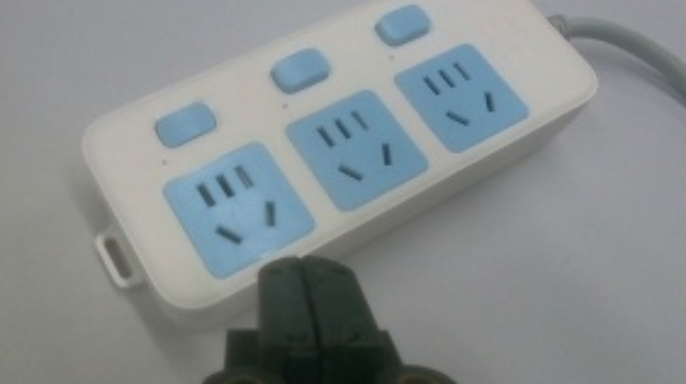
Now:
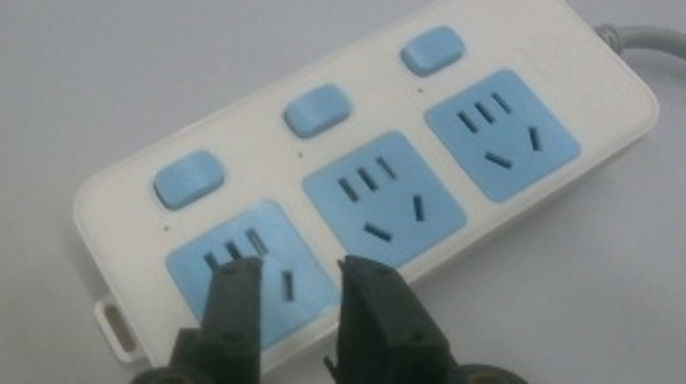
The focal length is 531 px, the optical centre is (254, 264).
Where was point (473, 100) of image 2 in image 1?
[437, 68]
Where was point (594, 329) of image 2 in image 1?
[542, 276]
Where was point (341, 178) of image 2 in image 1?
[320, 127]
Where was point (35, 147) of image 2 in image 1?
[44, 100]
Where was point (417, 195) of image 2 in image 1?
[385, 143]
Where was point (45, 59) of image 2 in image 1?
[55, 25]
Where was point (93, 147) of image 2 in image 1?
[98, 102]
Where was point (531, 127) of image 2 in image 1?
[487, 92]
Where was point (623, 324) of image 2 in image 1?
[567, 273]
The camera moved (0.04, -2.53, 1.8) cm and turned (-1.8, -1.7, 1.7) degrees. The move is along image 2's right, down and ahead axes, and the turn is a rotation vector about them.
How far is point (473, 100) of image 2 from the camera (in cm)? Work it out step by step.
In image 1: (437, 68)
Lens distortion: small
With the camera's turn undone = (437, 68) rotated by (1.8, 1.7, -1.7) degrees = (451, 41)
Shift in y = 41 − 100 = -59 px
Pixels from centre = 41 − 264 = -223 px
Depth = (focal length × move down − pixels from centre × move ahead) ÷ shift = (531 × (-2.53) − (-223) × 1.8) ÷ (-59) = (-1343.43 − (-401.4)) ÷ (-59) = -942.03 ÷ (-59) = 16.0 cm
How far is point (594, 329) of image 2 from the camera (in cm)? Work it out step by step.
In image 1: (542, 276)
Lens distortion: small
With the camera's turn undone = (542, 276) rotated by (1.8, 1.7, -1.7) degrees = (563, 250)
Shift in y = 250 − 329 = -79 px
Pixels from centre = 250 − 264 = -14 px
Depth = (focal length × move down − pixels from centre × move ahead) ÷ shift = (531 × (-2.53) − (-14) × 1.8) ÷ (-79) = (-1343.43 − (-25.2)) ÷ (-79) = -1318.23 ÷ (-79) = 16.7 cm
